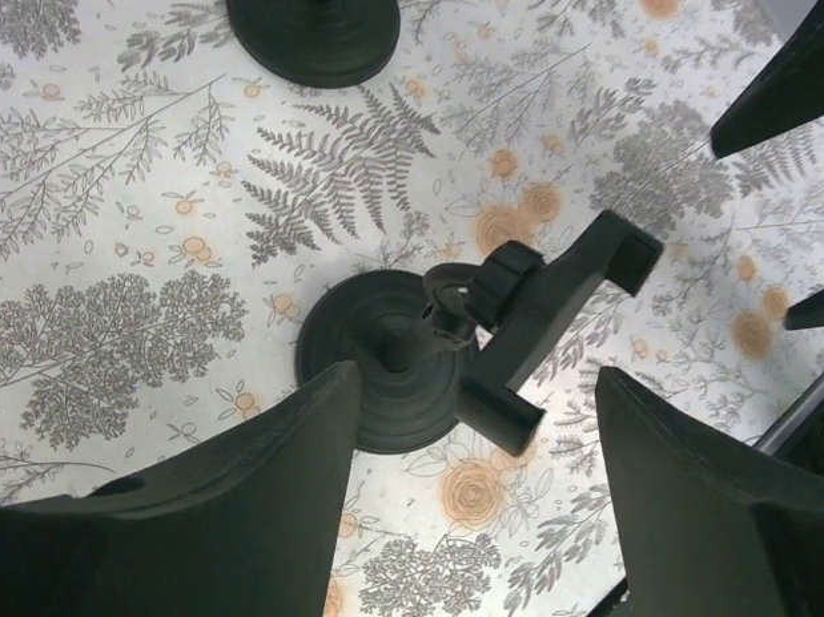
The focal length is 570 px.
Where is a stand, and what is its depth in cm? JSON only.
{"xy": [314, 25], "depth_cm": 36.9}
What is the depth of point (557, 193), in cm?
42.3
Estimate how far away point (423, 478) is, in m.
0.347
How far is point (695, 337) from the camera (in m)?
0.437
